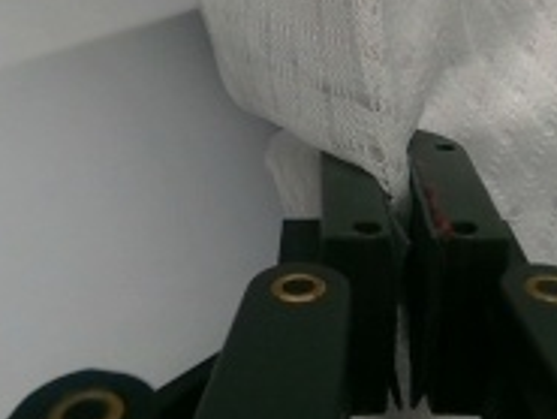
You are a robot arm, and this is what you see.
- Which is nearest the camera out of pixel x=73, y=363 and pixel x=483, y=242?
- Pixel x=483, y=242.
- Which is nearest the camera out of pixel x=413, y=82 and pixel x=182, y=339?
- Pixel x=413, y=82.
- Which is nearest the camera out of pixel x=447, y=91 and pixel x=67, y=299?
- Pixel x=447, y=91.
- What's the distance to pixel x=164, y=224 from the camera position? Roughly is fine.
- About 185 millimetres.
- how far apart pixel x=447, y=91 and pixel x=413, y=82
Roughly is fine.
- Approximately 22 millimetres.
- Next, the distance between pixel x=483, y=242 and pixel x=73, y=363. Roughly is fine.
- About 112 millimetres apart.
